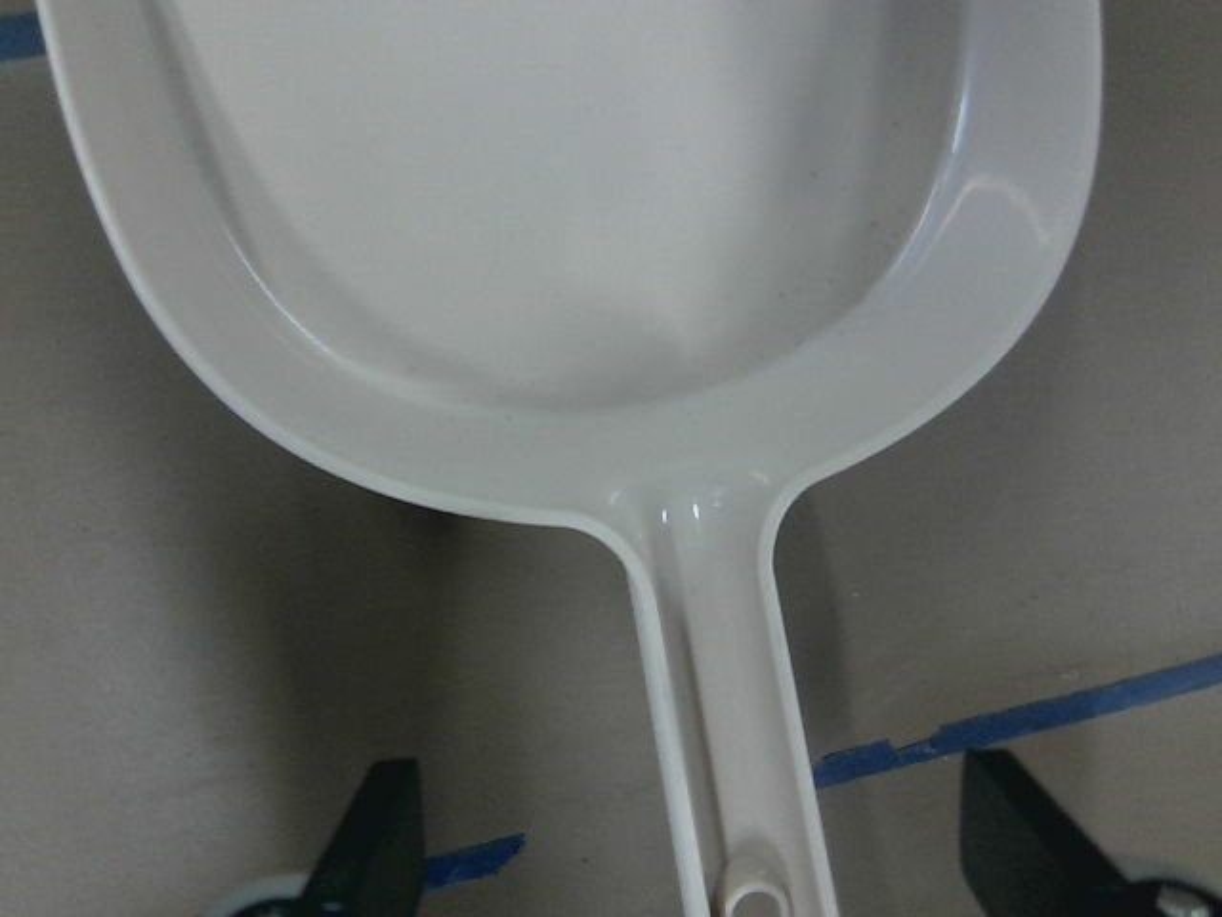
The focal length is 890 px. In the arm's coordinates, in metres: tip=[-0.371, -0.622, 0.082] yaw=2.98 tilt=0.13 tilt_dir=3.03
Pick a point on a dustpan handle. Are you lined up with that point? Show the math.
Dustpan handle: at (736, 765)
Where the gripper would land: (667, 738)
Offset right in the image ~ 0.014 m
Offset up in the image ~ -0.007 m
Image right, in the arm's axes = (cos(yaw), sin(yaw)) = (cos(2.98), sin(2.98)) = (-0.987, 0.161)
Image up, in the arm's axes = (-sin(yaw), cos(yaw)) = (-0.161, -0.987)
Move = offset right * image right + offset up * image up = 0.014 * (-0.987, 0.161) + (-0.007) * (-0.161, -0.987) = (-0.013, 0.009) m
Goal = tip + move = (-0.371, -0.622) + (-0.013, 0.009) = (-0.384, -0.613) m
Length of the move = sqrt((-0.013)**2 + 0.009**2) = 0.016 m
Lined up (within 0.02 m)? 0.016 < 0.02, so yes
